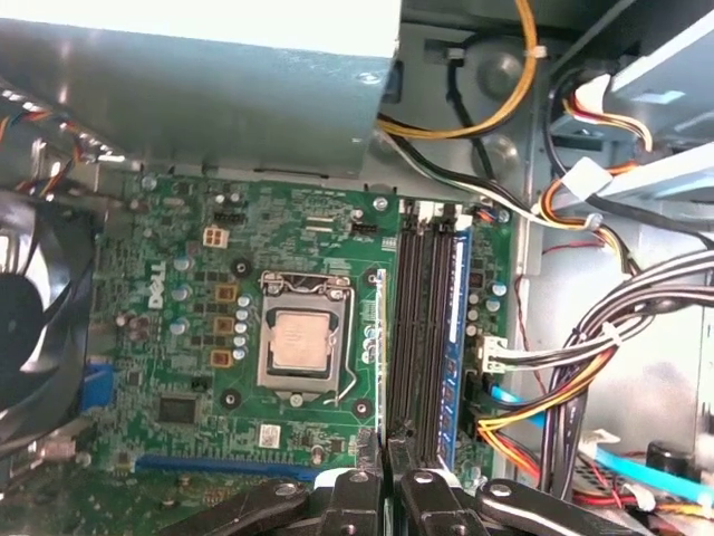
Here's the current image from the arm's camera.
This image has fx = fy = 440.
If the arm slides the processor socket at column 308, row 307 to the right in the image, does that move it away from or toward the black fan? away from
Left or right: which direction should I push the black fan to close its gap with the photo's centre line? right
